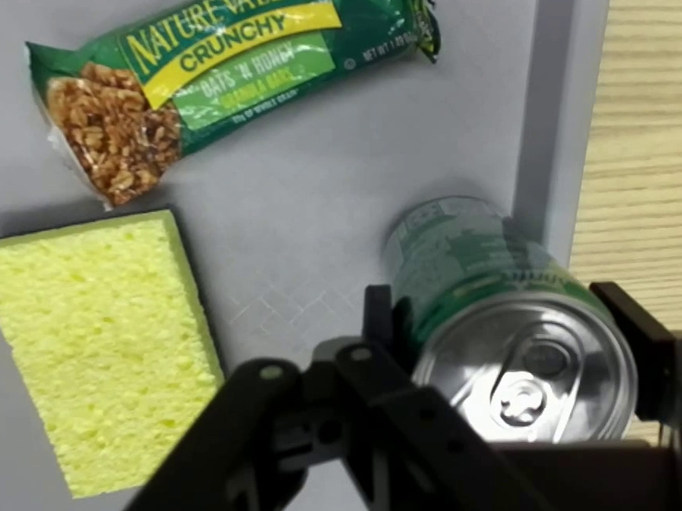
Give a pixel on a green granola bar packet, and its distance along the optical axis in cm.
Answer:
(234, 65), 18.5 cm

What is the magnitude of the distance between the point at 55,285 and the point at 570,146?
0.192 meters

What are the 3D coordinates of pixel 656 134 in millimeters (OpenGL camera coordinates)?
(124, 48, -216)

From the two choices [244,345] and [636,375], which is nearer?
[636,375]

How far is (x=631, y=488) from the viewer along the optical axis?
3.20 inches

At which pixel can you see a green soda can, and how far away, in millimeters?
(457,253), 156 millimeters

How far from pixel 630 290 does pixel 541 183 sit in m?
0.072

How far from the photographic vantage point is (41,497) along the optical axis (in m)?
0.272

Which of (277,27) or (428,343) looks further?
(277,27)

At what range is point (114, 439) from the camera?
0.777 ft

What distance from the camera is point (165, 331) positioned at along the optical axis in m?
0.221

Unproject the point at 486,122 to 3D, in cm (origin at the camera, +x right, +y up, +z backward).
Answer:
(5.5, 5.0, -21.3)

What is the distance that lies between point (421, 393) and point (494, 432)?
0.161 ft

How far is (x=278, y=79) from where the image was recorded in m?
0.186

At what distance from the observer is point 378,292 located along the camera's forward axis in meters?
0.159

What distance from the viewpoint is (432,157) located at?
0.714 ft

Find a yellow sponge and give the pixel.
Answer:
[103, 354]

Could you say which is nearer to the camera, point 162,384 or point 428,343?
point 428,343

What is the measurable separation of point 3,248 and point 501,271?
0.172m

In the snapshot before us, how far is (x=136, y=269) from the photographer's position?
0.212 m
